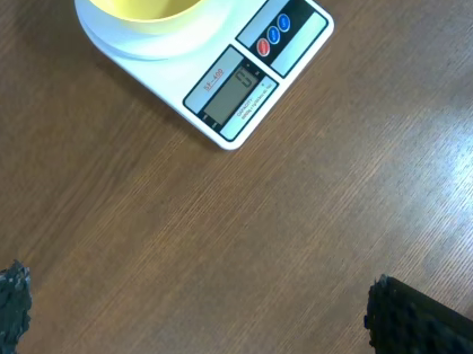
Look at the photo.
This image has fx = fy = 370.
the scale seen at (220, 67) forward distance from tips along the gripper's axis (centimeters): 25.1
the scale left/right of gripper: right
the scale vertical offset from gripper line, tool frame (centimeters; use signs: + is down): -0.8
